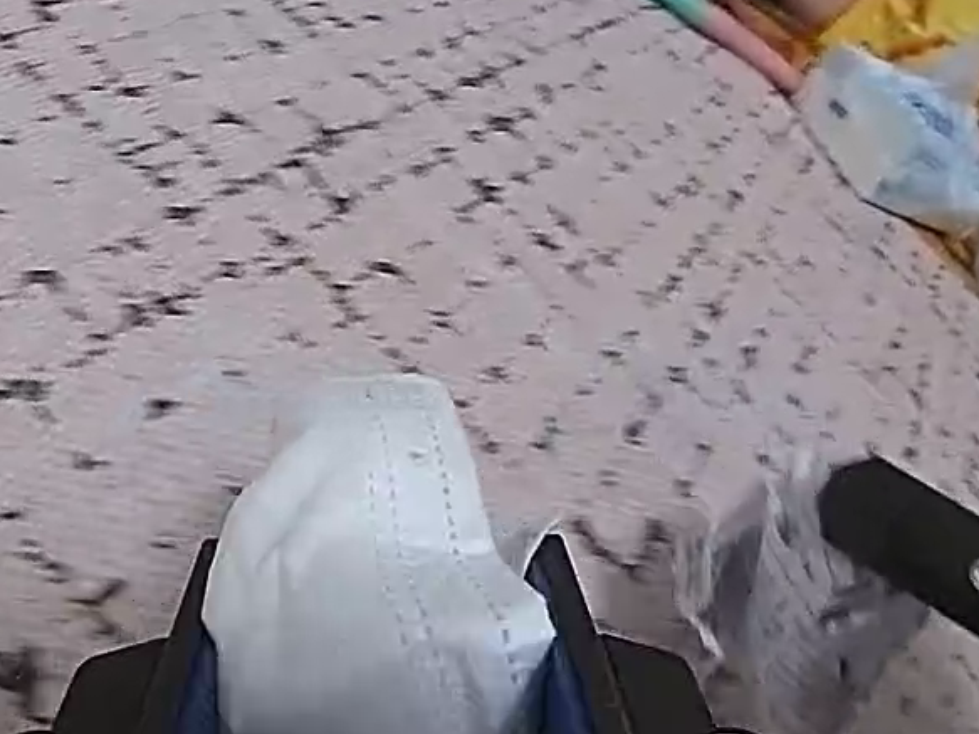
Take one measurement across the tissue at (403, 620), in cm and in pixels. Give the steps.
Real size: about 3.5 cm
Edge pixels: (209, 634), (544, 611)
Apparent size = sqrt((544 - 209)^2 + (634 - 611)^2) = 336 px
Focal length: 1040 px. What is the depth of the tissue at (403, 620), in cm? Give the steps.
Depth = focal length * real size / apparent size = 1040 * 3.5 / 336 = 10.8 cm
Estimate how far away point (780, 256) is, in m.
0.419
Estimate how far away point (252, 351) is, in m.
0.234
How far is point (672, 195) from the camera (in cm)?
39.9
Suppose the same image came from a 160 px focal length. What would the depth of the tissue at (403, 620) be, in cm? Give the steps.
Depth = focal length * real size / apparent size = 160 * 3.5 / 336 = 1.7 cm
